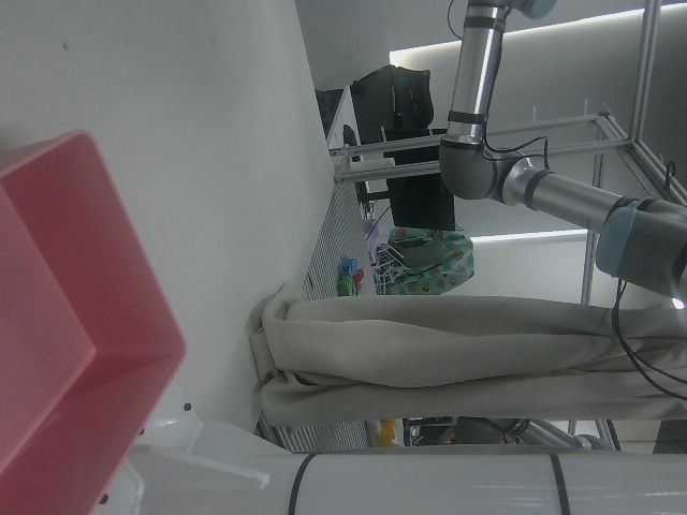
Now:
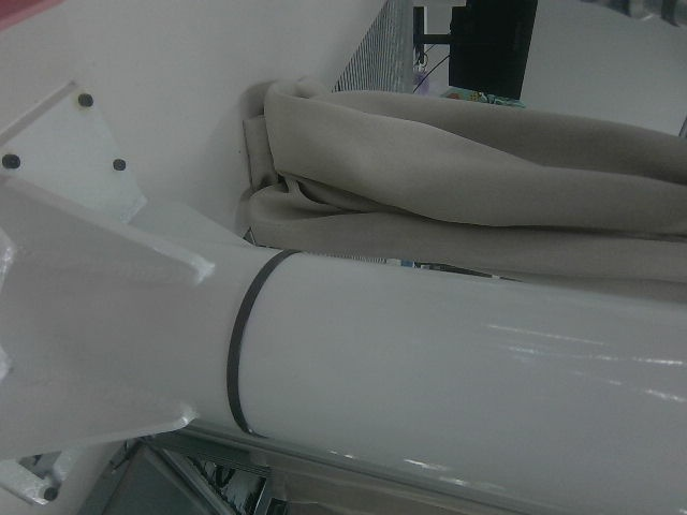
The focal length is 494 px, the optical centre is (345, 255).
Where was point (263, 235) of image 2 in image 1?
[273, 418]
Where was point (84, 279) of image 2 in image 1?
[192, 497]
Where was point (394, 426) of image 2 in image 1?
out of view
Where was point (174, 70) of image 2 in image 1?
[208, 328]
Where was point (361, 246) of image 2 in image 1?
[347, 414]
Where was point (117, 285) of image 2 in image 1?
[214, 498]
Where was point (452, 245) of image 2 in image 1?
[412, 403]
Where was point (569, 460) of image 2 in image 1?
out of view
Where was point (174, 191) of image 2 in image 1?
[214, 407]
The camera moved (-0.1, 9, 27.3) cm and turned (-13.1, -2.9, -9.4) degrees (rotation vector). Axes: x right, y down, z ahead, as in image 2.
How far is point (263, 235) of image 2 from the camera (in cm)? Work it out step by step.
In image 1: (273, 418)
Lens distortion: small
With the camera's turn undone = (273, 418) rotated by (13.1, 2.9, 9.4) degrees = (286, 288)
Shift in y = 288 - 235 = 53 px
Pixels from centre = 288 - 255 = 33 px
Depth = (focal length * move down - pixels from centre * move ahead) / shift = (494 * 9 - 33 * 27.3) / 53 = (4446 - 900.9) / 53 = 3545.1 / 53 = 66.9 cm
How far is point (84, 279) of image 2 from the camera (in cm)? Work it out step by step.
In image 1: (192, 497)
Lens distortion: small
With the camera's turn undone = (192, 497) rotated by (13.1, 2.9, 9.4) degrees = (204, 344)
Shift in x = 204 - 84 = 120 px
Pixels from centre = 204 - 345 = -141 px
Depth = (focal length * move right - pixels from centre * move ahead) / shift = (494 * (-0.1) - (-141) * 27.3) / 120 = (-49.4 - (-3849.3)) / 120 = 3799.9 / 120 = 31.7 cm
